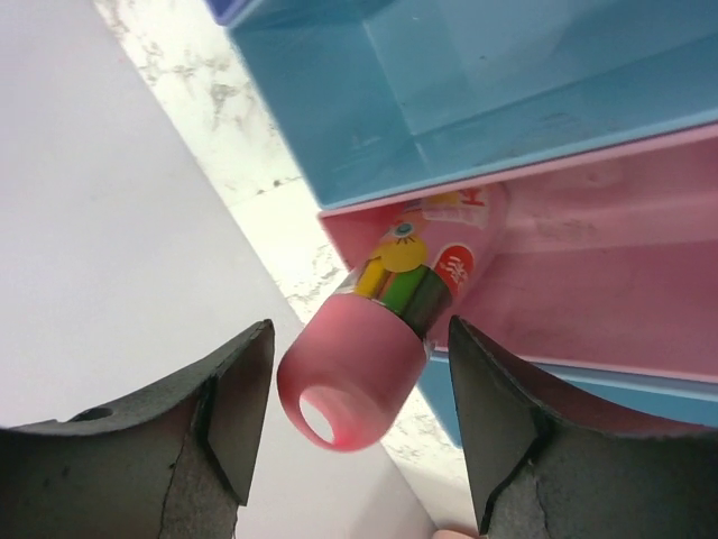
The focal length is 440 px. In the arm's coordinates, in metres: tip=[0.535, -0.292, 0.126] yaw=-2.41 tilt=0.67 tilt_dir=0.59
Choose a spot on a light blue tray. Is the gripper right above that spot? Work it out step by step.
Light blue tray: pixel (397, 96)
Where the gripper would land: (360, 325)
Offset right in the picture ≈ -0.056 m, ignoring height (the point only appears right of the landing spot because of the viewpoint)
Offset up in the picture ≈ 0.030 m
Picture right, in the arm's axes = (cos(yaw), sin(yaw)) = (cos(-2.41), sin(-2.41)) = (-0.744, -0.668)
Picture up, in the arm's axes = (-sin(yaw), cos(yaw)) = (0.668, -0.744)
Move = offset right × picture right + offset up × picture up = -0.056 × (-0.744, -0.668) + 0.030 × (0.668, -0.744) = (0.062, 0.015) m
Target = tip + move = (0.535, -0.292) + (0.062, 0.015) = (0.597, -0.277) m
Length of the move = √(0.062² + 0.015²) = 0.064 m
Lined up (within 0.02 m)? 0.064 ≥ 0.02, so no
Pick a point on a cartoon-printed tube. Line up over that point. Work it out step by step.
Cartoon-printed tube: pixel (355, 364)
Where the gripper would land: (360, 325)
Offset right in the picture ≈ 0.013 m
Offset up in the picture ≈ 0.013 m, ignoring height (the point only appears below the landing spot because of the viewpoint)
Picture right, in the arm's axes = (cos(yaw), sin(yaw)) = (cos(-2.41), sin(-2.41)) = (-0.744, -0.668)
Picture up, in the arm's axes = (-sin(yaw), cos(yaw)) = (0.668, -0.744)
Move = offset right × picture right + offset up × picture up = 0.013 × (-0.744, -0.668) + 0.013 × (0.668, -0.744) = (-0.001, -0.018) m
Target = tip + move = (0.535, -0.292) + (-0.001, -0.018) = (0.534, -0.310) m
Length of the move = √((-0.001)² + (-0.018)²) = 0.018 m
Lined up already (within 0.02 m)? 0.018 < 0.02, so yes
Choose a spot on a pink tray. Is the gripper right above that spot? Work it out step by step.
Pink tray: pixel (601, 277)
Where the gripper would land: (360, 325)
Offset right in the picture ≈ 0.058 m
Offset up in the picture ≈ -0.008 m, ignoring height (the point only appears above the landing spot because of the viewpoint)
Picture right, in the arm's axes = (cos(yaw), sin(yaw)) = (cos(-2.41), sin(-2.41)) = (-0.744, -0.668)
Picture up, in the arm's axes = (-sin(yaw), cos(yaw)) = (0.668, -0.744)
Move = offset right × picture right + offset up × picture up = 0.058 × (-0.744, -0.668) + (-0.008) × (0.668, -0.744) = (-0.048, -0.033) m
Target = tip + move = (0.535, -0.292) + (-0.048, -0.033) = (0.487, -0.325) m
Length of the move = √((-0.048)² + (-0.033)²) = 0.058 m
Lined up (within 0.02 m)? 0.058 ≥ 0.02, so no
